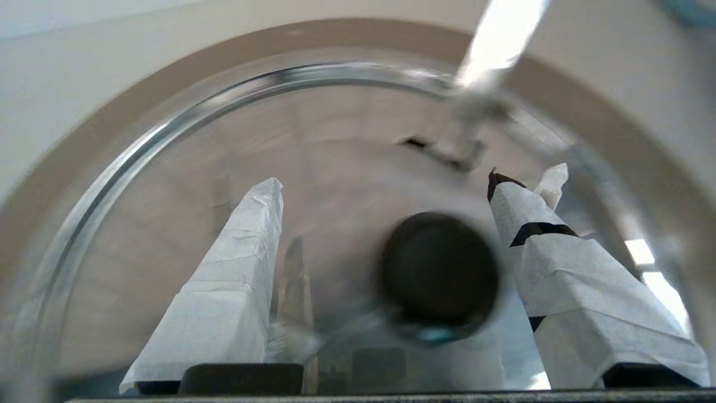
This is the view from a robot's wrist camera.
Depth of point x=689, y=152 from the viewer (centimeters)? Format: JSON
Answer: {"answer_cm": 17.2}
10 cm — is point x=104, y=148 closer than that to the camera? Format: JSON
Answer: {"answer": false}
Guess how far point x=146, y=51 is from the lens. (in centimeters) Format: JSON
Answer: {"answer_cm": 20.0}
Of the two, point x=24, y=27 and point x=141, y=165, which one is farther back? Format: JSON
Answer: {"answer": "point x=24, y=27"}
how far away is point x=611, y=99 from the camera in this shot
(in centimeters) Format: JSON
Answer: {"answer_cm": 18.8}
